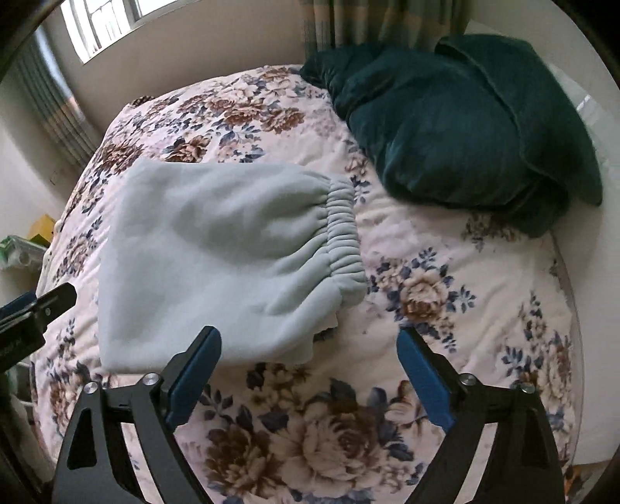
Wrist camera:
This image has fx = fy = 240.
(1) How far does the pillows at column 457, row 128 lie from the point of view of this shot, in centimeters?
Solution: Approx. 40.0 cm.
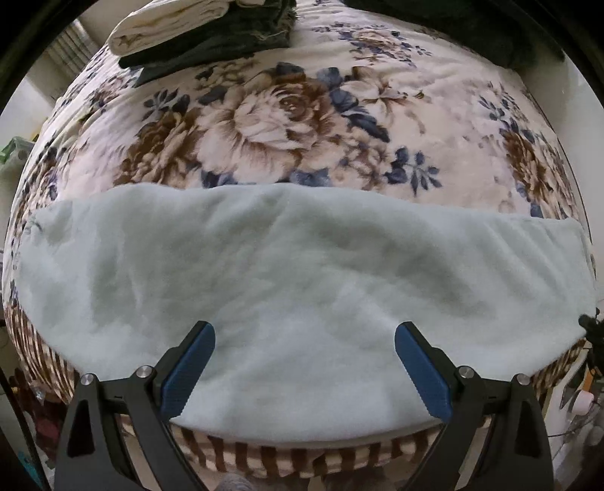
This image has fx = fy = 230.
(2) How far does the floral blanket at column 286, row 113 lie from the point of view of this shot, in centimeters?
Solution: Approx. 23.9 cm.
